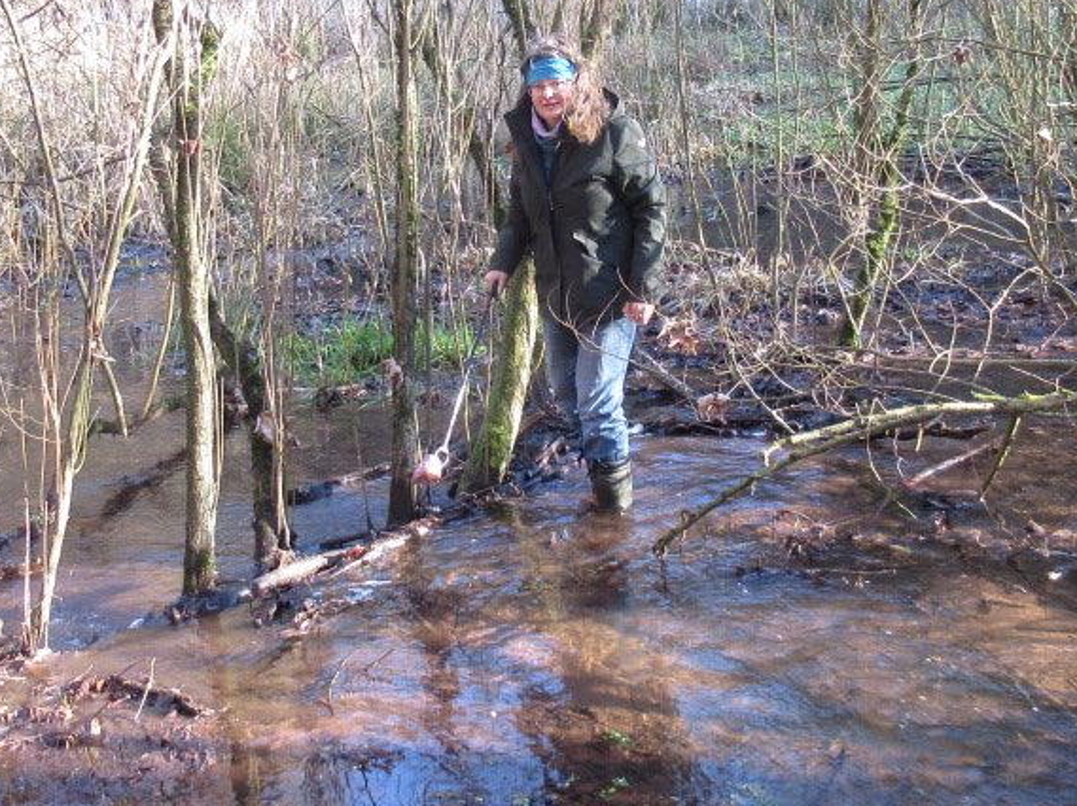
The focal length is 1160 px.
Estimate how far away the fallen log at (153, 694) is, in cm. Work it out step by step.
Edge pixels: (103, 684), (206, 710)
Real size ≈ 30.9 cm
Size in the image = sqrt((206 - 103)^2 + (710 - 684)^2) = 106 px
Distance from the camera = focal length * real size / size in the image = 1160 * 30.9 / 106 = 338.2 cm
